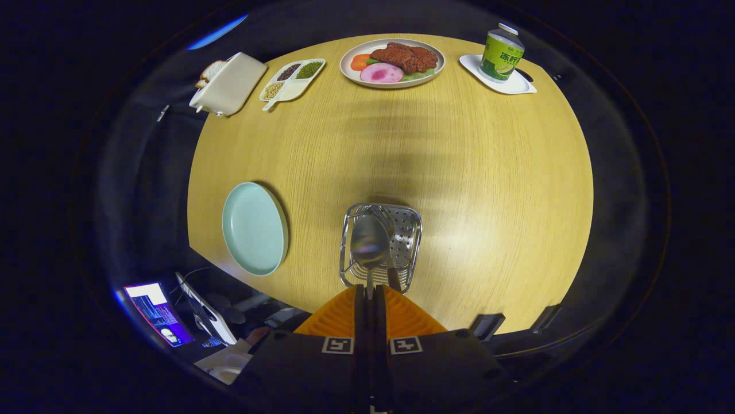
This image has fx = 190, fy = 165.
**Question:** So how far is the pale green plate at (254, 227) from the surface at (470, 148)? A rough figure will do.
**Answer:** 16 inches

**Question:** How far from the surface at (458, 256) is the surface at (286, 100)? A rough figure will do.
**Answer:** 18 inches

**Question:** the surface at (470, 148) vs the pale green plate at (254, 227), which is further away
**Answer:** The pale green plate at (254, 227)

